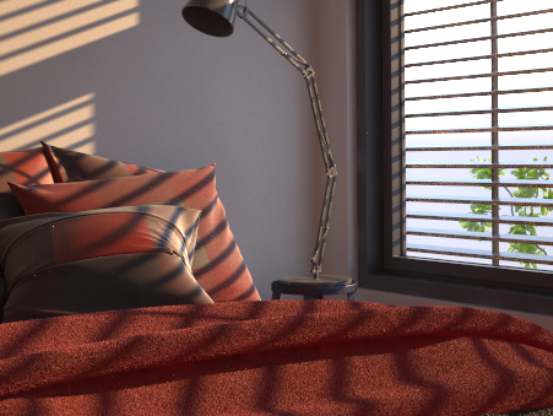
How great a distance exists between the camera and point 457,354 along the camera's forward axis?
7.82ft

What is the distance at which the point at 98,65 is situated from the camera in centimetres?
411

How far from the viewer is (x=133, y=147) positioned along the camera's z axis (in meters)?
4.21

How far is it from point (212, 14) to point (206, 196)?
684 millimetres

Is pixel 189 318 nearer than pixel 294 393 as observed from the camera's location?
No

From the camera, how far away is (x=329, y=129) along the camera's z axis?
4.67 m

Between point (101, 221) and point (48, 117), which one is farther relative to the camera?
point (48, 117)

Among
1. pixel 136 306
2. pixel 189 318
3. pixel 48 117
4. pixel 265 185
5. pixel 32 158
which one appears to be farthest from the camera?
pixel 265 185

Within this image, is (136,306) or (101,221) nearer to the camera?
(136,306)

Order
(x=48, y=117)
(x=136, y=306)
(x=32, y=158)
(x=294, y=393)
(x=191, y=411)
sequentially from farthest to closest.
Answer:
(x=48, y=117) → (x=32, y=158) → (x=136, y=306) → (x=294, y=393) → (x=191, y=411)

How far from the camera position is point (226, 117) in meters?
4.44

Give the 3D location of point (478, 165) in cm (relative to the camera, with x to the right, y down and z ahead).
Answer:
(78, -17, 419)

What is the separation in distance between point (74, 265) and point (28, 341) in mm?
791

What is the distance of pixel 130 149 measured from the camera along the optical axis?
420 cm

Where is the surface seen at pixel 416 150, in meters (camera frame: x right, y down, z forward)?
(0.58, -0.24, 4.48)

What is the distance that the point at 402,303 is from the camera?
433 cm

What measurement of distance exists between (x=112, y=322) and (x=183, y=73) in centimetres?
213

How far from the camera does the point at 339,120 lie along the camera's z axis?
4614 millimetres

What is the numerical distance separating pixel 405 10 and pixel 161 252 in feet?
6.29

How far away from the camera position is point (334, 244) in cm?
467

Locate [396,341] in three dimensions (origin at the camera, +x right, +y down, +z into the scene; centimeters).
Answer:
(27, 30, 247)

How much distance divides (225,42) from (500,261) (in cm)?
142

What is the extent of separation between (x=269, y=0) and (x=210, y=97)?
0.51 metres
